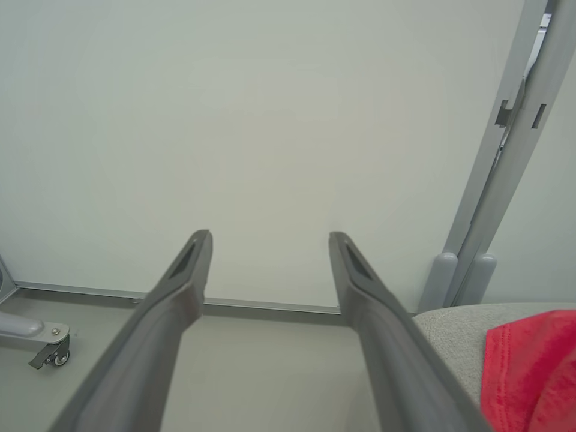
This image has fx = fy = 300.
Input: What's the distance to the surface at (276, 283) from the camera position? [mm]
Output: Depth: 607 mm.
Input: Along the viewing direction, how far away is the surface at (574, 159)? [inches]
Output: The camera is 18.5 in from the surface at (574, 159).
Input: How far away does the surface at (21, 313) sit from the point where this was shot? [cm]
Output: 64.8 cm, roughly.
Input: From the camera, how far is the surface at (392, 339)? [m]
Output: About 0.069 m.
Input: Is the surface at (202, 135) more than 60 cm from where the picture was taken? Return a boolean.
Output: False
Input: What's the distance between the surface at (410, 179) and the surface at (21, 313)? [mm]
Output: Best guess: 911 mm.
